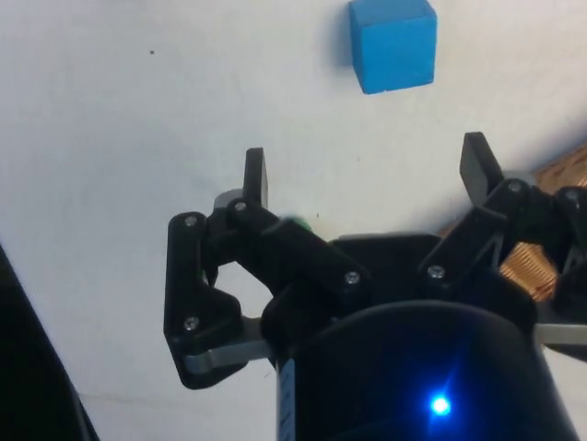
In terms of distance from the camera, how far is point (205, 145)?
46.7 cm

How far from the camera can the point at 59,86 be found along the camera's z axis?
1.400 feet

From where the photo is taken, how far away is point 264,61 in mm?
426

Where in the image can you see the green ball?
(297, 220)

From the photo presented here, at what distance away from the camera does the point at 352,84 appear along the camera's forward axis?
1.455 feet

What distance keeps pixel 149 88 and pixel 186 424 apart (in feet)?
1.539

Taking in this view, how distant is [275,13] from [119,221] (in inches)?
9.15

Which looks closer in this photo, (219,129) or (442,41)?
(442,41)

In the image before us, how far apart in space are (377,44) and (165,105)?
172 mm

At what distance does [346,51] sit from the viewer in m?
0.426

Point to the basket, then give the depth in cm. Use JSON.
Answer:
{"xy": [560, 174], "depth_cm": 47.8}

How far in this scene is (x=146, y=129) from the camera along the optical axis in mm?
454

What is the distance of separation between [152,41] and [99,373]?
401 millimetres

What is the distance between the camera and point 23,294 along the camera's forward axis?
0.560m

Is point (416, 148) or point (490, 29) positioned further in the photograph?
point (416, 148)

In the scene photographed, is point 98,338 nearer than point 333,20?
No

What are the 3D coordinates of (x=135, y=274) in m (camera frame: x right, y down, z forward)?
(-0.156, 0.053, 0.552)

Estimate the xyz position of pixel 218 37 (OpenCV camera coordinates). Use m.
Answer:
(-0.054, -0.133, 0.412)

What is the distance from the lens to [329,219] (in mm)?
528
